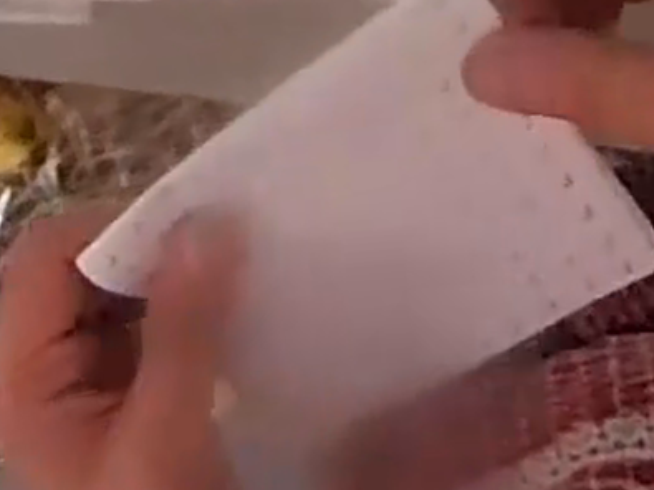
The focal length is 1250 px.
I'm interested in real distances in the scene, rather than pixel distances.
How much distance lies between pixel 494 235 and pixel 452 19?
2.80 inches

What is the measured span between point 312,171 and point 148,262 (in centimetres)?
5.1

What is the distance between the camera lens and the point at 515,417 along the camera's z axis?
0.390m

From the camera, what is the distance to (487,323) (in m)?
0.370

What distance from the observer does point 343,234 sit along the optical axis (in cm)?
35.5

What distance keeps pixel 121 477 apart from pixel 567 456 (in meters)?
0.125

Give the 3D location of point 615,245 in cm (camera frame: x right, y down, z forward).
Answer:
(8.1, 0.0, 35.6)

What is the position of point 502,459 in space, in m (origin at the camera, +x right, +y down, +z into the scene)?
(0.052, 0.063, 0.372)

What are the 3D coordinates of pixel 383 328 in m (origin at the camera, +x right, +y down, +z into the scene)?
(0.017, 0.025, 0.371)

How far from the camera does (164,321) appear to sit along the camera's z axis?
344 mm

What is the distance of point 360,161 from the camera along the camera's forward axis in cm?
34.6

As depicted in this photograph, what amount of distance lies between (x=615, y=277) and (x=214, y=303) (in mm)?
114

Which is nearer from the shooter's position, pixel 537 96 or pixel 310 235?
pixel 537 96

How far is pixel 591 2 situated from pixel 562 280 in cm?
8.0

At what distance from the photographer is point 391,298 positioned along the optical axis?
367 mm

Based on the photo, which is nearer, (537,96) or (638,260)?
(537,96)

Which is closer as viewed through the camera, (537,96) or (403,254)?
(537,96)

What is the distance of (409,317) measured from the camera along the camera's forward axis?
0.370 meters

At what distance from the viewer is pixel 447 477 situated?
1.236 ft

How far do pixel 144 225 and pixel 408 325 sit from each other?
0.282ft

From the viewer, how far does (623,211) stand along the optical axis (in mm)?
353
